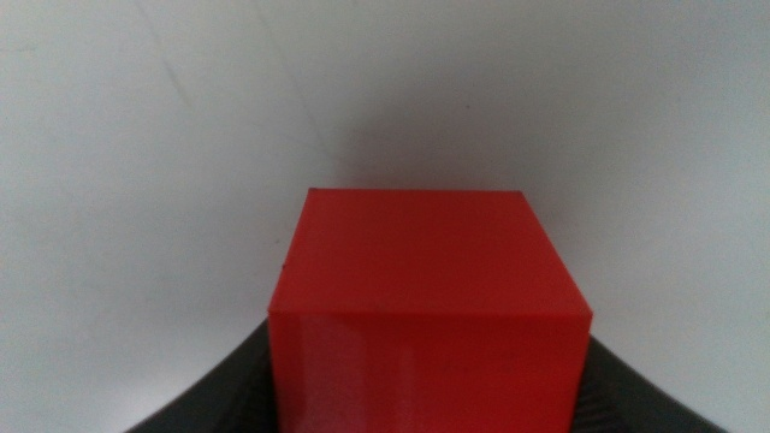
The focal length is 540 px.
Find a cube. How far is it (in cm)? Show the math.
Pixel: (427, 314)
Endpoints: (268, 310), (590, 310)
Size in the image = 590 − 268 = 322 px
True size ≈ 4.9 cm
Depth = focal length × true size ÷ size in the image = 540 × 4.9 ÷ 322 = 8.2 cm
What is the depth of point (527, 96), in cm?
12.4
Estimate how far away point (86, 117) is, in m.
0.12
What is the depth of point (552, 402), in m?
0.09
